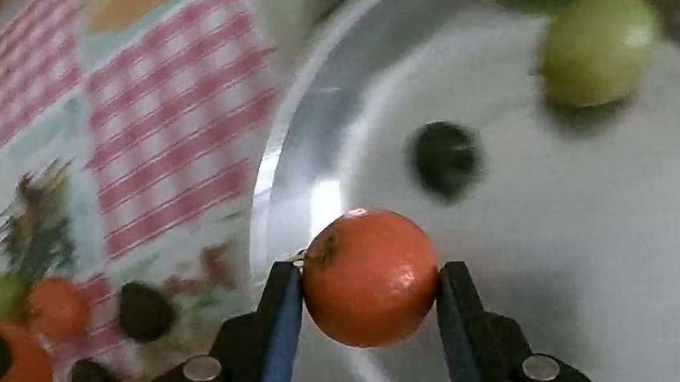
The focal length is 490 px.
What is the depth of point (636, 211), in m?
0.166
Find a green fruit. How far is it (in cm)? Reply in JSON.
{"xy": [600, 48], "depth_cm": 15.4}
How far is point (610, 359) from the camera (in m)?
0.153
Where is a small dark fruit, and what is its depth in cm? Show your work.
Pixel: (445, 157)
Edge pixels: (413, 139), (477, 179)
Span in pixels = √((477 - 413)² + (179 - 139)²) = 75 px
Real span ≈ 2.9 cm
Distance from the camera = focal length × real span / span in pixels = 490 × 2.9 / 75 = 18.9 cm
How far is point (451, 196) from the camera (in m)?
0.191
